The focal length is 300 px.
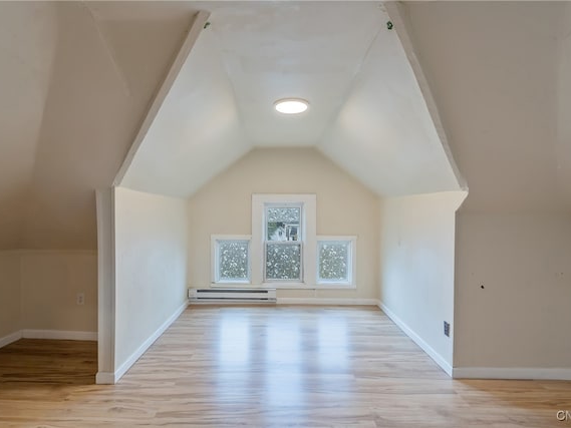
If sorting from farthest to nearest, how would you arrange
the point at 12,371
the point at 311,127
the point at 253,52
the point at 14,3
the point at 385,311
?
the point at 385,311, the point at 311,127, the point at 12,371, the point at 253,52, the point at 14,3

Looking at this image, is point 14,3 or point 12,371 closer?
point 14,3

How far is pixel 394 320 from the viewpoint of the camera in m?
3.58

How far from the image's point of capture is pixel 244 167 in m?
4.21

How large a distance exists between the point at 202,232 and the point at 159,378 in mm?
2223

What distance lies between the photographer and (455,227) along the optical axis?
92.0 inches

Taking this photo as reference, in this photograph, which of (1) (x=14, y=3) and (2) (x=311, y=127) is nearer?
(1) (x=14, y=3)

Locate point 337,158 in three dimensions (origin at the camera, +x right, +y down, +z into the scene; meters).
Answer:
(0.68, -0.72, 3.97)

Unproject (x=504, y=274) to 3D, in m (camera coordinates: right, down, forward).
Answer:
(1.67, 0.46, 2.36)

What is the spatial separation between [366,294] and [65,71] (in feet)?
13.2

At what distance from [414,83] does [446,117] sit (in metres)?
0.31

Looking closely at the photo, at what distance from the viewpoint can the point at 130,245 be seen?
7.91 feet

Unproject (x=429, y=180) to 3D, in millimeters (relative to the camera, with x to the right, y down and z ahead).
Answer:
(1191, -276, 2556)

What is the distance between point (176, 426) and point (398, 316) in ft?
8.55

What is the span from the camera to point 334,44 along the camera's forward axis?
1807 mm

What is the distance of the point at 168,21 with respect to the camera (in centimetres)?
158

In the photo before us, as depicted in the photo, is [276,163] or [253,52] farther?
[276,163]

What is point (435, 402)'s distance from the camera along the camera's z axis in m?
2.04

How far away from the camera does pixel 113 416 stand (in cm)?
182

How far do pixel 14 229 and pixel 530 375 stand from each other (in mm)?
4362

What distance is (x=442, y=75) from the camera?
5.79 ft

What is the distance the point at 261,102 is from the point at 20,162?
5.92 ft

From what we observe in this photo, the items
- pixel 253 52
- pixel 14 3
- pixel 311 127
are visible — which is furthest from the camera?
pixel 311 127
